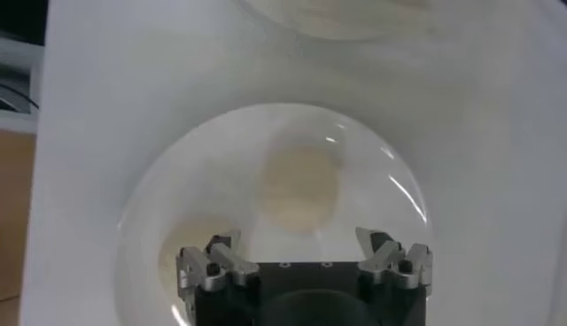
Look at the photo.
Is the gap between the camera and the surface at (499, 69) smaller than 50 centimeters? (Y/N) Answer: Y
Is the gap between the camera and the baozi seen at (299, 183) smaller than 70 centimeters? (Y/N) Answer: Y
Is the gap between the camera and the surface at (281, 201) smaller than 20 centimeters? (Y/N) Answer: N
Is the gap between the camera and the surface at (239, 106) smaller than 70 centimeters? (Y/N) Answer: Y
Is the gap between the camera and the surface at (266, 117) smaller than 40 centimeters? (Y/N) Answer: Y
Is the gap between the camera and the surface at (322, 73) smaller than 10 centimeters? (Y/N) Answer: N
